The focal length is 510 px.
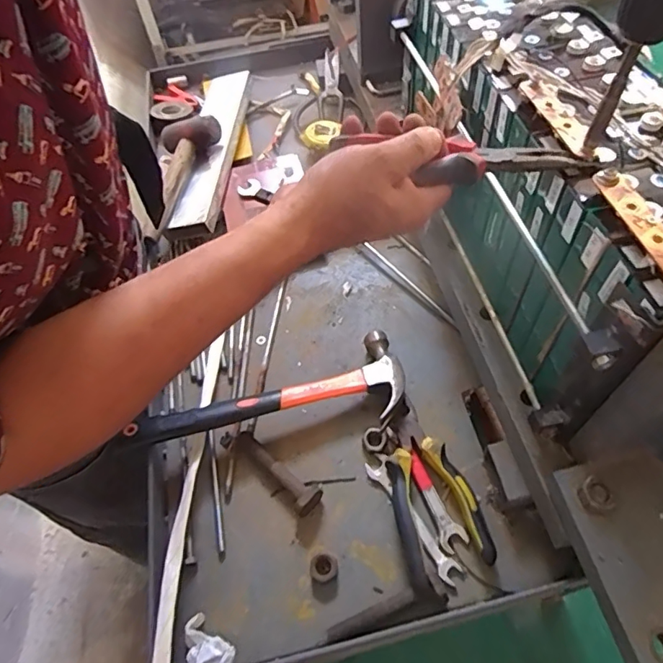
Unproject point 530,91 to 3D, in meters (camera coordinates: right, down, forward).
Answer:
(0.168, -0.203, 0.415)

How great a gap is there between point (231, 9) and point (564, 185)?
2.571m

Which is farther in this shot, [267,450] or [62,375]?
[267,450]

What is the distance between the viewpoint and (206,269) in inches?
12.28

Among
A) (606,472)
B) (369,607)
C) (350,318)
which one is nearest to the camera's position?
(606,472)

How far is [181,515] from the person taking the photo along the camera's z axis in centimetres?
51.9

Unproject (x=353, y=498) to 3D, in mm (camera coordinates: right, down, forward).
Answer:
(24, 178, 549)

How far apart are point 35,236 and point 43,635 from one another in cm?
102.0

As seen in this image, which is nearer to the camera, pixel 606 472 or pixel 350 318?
pixel 606 472

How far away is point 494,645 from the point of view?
1042 millimetres

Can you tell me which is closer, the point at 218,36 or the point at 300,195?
the point at 300,195

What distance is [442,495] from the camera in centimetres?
53.8

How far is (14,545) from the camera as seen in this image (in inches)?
37.84

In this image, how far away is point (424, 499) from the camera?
0.539 metres

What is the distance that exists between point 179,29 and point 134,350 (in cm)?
241.0

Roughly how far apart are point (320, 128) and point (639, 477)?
68.0 cm

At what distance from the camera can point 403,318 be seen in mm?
670

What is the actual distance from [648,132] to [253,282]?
0.338 m

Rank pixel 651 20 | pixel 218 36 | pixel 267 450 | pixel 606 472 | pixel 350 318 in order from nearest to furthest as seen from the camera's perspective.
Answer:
pixel 651 20
pixel 606 472
pixel 267 450
pixel 350 318
pixel 218 36

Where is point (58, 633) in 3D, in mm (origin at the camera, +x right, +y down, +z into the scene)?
(-507, 561, 978)

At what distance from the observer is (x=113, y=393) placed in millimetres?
302

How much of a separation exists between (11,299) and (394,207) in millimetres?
224

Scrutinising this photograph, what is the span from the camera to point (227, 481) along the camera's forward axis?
1.882 feet
